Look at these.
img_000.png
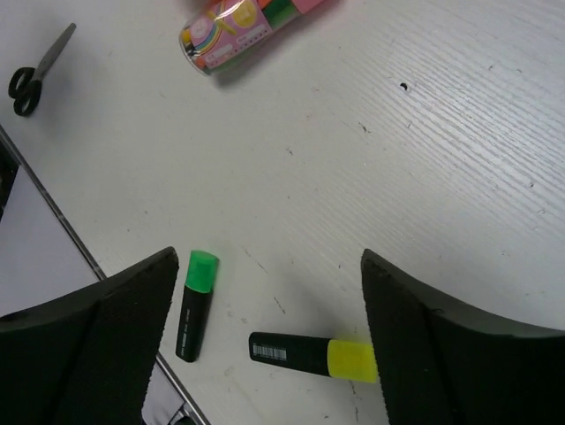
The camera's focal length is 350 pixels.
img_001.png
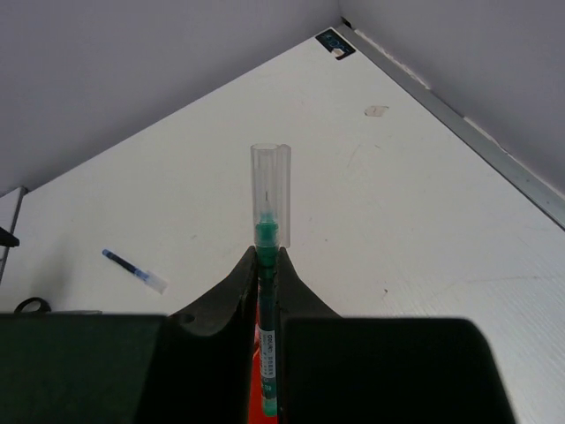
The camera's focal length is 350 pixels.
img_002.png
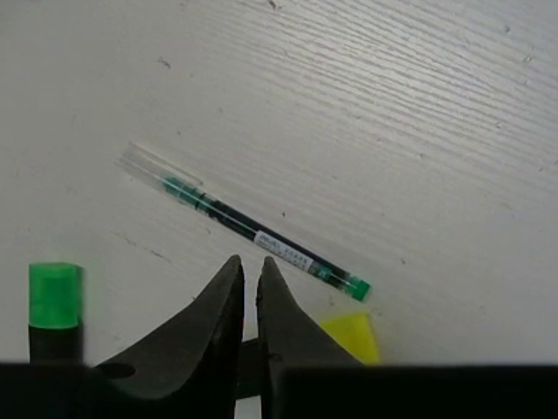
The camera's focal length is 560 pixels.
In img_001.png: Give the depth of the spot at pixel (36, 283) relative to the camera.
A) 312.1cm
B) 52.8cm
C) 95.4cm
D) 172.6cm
B
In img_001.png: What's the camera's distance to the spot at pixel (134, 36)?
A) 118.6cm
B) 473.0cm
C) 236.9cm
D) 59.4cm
D
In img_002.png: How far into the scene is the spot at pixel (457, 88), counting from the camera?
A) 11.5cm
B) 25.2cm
B
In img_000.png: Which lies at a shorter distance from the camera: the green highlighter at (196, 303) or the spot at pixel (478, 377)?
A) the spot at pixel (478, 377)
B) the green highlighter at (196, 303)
A
